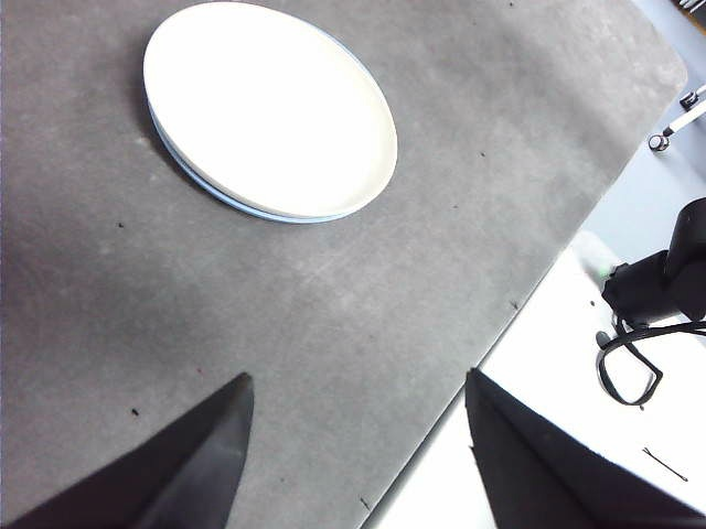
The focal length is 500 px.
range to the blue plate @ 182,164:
35.7 centimetres
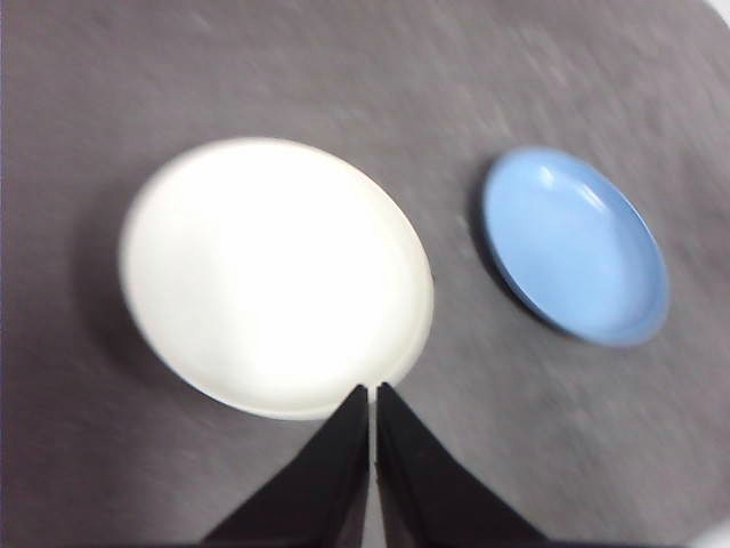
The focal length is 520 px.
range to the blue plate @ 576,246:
49.8 centimetres
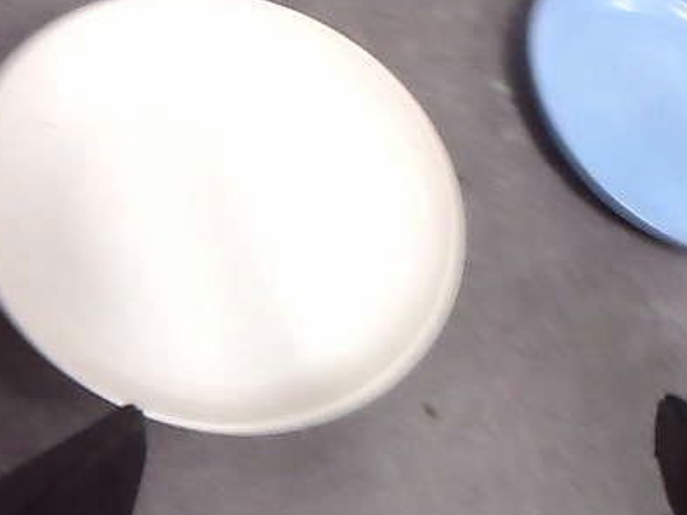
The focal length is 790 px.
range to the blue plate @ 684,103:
46.6 centimetres
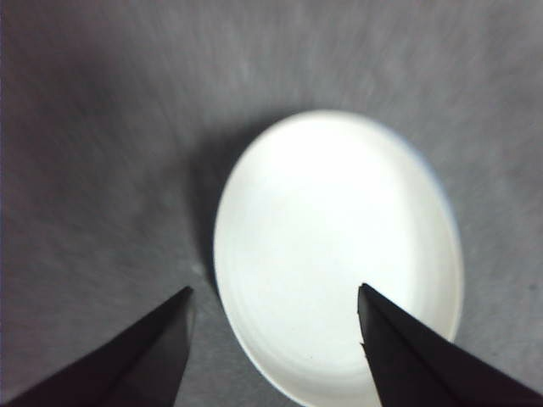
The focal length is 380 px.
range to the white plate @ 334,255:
29.7 centimetres
